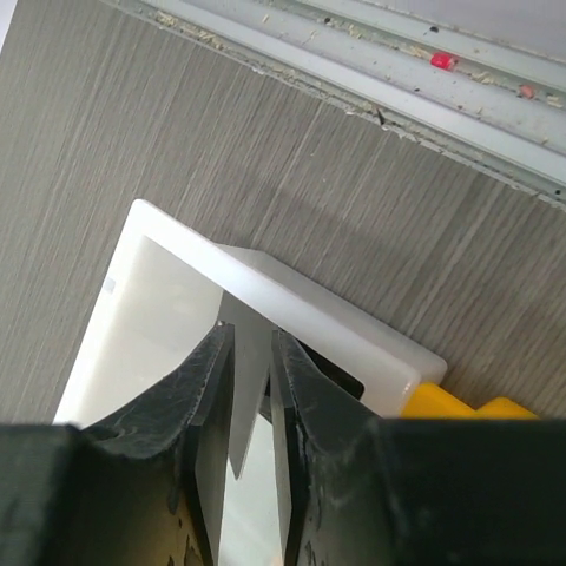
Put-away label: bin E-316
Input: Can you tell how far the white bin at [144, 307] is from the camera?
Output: Estimated at 0.202 metres.
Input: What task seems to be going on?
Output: Picking from or placing into a white container
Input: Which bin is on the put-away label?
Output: E-316
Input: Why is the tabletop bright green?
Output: The tabletop isn't green; it's greyish-brown with a streaky grain.
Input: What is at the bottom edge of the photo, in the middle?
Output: Black gripper fingers
